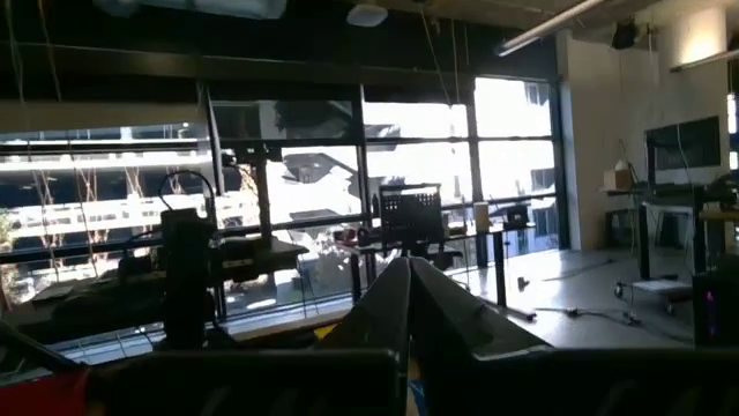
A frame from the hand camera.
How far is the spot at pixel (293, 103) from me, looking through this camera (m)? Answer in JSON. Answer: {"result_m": 3.69}
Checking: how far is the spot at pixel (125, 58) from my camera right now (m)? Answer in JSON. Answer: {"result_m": 2.77}
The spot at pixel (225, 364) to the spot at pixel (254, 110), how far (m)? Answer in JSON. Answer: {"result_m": 3.80}
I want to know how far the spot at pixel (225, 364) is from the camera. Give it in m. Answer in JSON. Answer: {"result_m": 0.03}
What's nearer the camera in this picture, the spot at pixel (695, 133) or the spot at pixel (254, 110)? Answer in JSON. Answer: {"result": "spot at pixel (695, 133)"}
